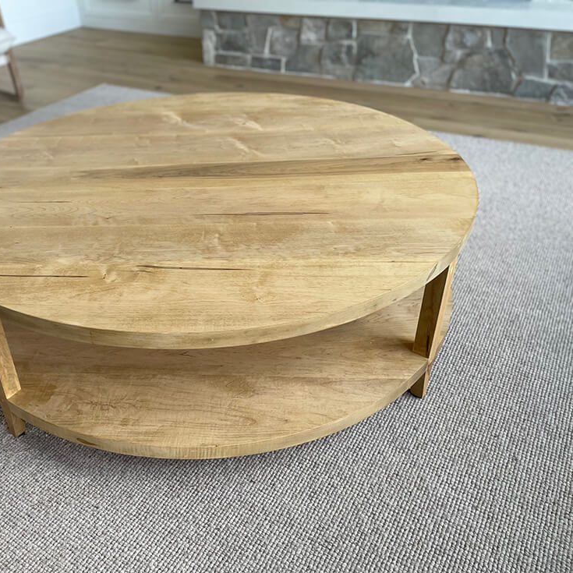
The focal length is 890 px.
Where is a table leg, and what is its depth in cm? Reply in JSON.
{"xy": [432, 323], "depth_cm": 185.8}
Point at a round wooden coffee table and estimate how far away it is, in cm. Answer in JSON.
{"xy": [203, 269], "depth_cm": 171.9}
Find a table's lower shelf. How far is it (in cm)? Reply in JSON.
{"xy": [210, 388], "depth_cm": 186.1}
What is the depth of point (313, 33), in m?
4.036
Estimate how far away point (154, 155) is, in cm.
215.5
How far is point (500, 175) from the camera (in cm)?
291.2
